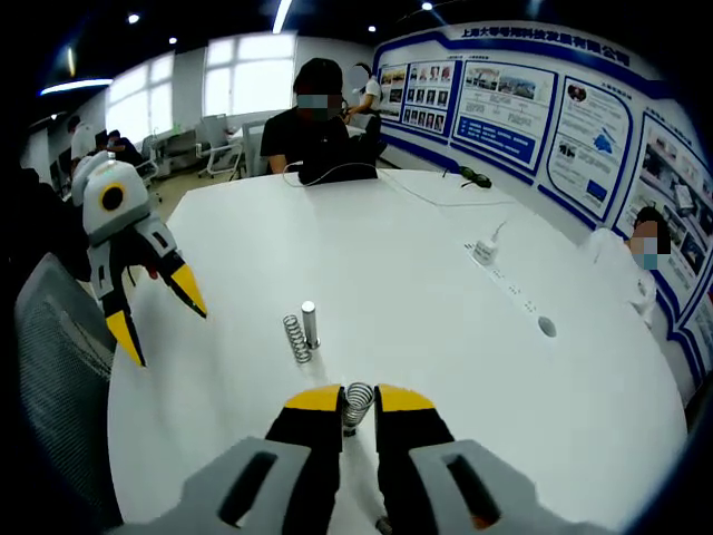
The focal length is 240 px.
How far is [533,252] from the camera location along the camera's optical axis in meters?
0.446

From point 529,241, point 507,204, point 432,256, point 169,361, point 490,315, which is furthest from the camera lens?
point 507,204

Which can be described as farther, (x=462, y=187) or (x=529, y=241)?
(x=462, y=187)

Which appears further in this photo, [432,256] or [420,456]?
[432,256]

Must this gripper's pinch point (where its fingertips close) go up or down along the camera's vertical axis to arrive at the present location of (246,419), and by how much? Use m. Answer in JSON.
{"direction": "down", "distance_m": 0.062}

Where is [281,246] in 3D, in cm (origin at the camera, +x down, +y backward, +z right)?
(-4.5, -35.0, -12.3)

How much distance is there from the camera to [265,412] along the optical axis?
0.545 ft

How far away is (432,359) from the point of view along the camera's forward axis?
0.746ft

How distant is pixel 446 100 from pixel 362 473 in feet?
10.523

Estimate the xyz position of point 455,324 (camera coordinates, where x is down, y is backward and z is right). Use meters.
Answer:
(0.060, -0.266, 0.115)

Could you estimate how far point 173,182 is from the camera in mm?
2822

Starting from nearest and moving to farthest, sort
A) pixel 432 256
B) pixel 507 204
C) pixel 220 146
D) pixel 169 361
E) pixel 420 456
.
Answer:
pixel 420 456
pixel 169 361
pixel 432 256
pixel 507 204
pixel 220 146

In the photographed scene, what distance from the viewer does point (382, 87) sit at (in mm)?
3195

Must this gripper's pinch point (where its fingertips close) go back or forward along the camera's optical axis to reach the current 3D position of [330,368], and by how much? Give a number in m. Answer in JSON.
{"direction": "forward", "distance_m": 0.085}

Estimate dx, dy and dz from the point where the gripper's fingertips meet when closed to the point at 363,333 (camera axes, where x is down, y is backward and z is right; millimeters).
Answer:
(0, -120, 0)

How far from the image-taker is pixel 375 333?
247mm

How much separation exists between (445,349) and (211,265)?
1.097 ft

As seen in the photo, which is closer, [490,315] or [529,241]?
[490,315]

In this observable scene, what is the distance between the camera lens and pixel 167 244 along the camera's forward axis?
0.160 metres

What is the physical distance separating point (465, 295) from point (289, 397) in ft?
0.846

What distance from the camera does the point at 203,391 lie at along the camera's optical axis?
166mm

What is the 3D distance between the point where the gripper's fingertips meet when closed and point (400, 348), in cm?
11.7

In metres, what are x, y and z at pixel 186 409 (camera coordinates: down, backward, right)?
(0.124, -0.146, -0.161)

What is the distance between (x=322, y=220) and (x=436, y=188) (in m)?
0.413

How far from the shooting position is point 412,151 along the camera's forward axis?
3.069m

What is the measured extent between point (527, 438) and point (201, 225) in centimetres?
60.4

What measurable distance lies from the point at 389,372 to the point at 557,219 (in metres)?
2.121
